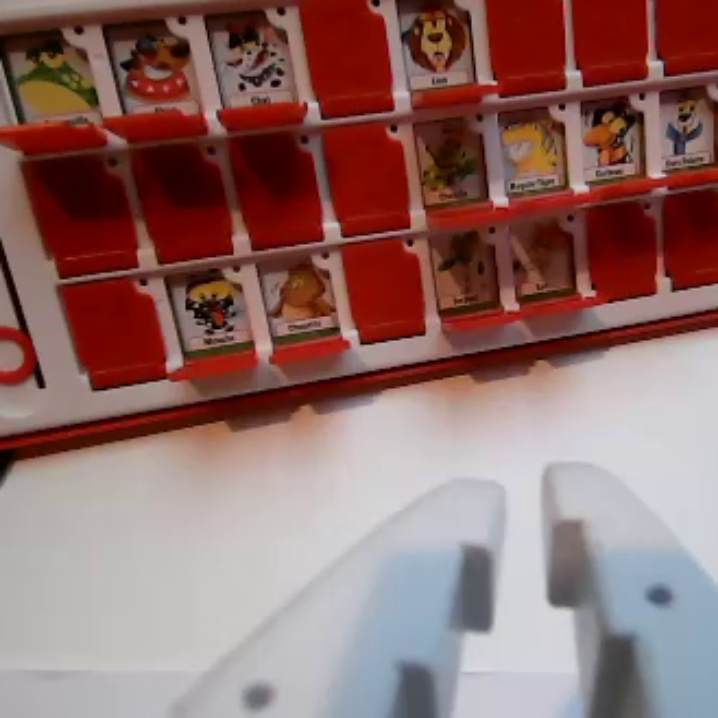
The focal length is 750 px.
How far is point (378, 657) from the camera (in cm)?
7.2
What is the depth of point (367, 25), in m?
0.251
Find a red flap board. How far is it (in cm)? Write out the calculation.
Location: (114, 326)
Edge pixels: (105, 283), (125, 385)
Span in the image = √((125 − 105)² + (385 − 283)²) = 104 px
Actual span ≈ 3.6 cm
Depth = focal length × actual span / span in the image = 750 × 3.6 / 104 = 26.0 cm
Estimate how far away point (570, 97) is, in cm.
27.1
